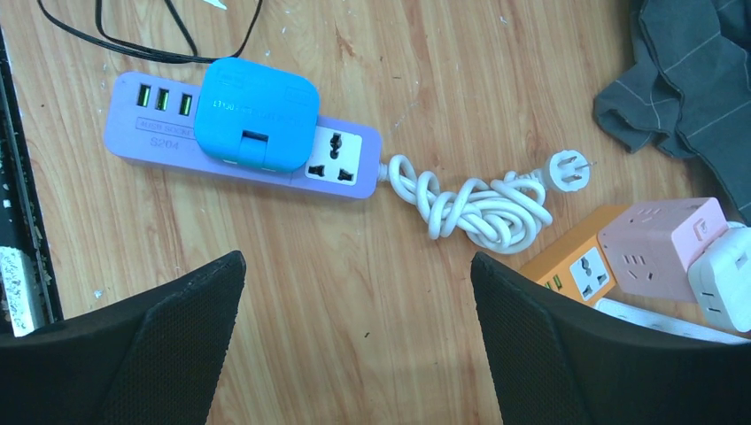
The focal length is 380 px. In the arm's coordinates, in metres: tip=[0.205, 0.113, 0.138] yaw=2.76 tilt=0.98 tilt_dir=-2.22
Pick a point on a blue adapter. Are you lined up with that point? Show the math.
Blue adapter: pixel (259, 102)
Where the gripper would land, going straight down: (298, 248)
Error right in the picture ≈ -0.033 m
Error up in the picture ≈ 0.084 m
Picture right, in the arm's axes = (cos(yaw), sin(yaw)) = (cos(2.76), sin(2.76)) = (-0.928, 0.372)
Picture up, in the arm's axes = (-sin(yaw), cos(yaw)) = (-0.372, -0.928)
Move = error right × picture right + error up × picture up = -0.033 × (-0.928, 0.372) + 0.084 × (-0.372, -0.928) = (-0.001, -0.090) m
Target = tip + move = (0.205, 0.113) + (-0.001, -0.090) = (0.204, 0.023) m
Distance to move = √((-0.001)² + (-0.090)²) = 0.090 m
Lined up (within 0.02 m)? 0.090 ≥ 0.02, so no
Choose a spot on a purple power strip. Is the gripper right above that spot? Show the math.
Purple power strip: pixel (150, 137)
Where the gripper would land, going straight down: (298, 248)
Error right in the picture ≈ -0.089 m
Error up in the picture ≈ 0.063 m
Picture right, in the arm's axes = (cos(yaw), sin(yaw)) = (cos(2.76), sin(2.76)) = (-0.928, 0.372)
Picture up, in the arm's axes = (-sin(yaw), cos(yaw)) = (-0.372, -0.928)
Move = error right × picture right + error up × picture up = -0.089 × (-0.928, 0.372) + 0.063 × (-0.372, -0.928) = (0.059, -0.092) m
Target = tip + move = (0.205, 0.113) + (0.059, -0.092) = (0.264, 0.021) m
Distance to move = √(0.059² + (-0.092)²) = 0.109 m
Lined up (within 0.02 m)? 0.109 ≥ 0.02, so no
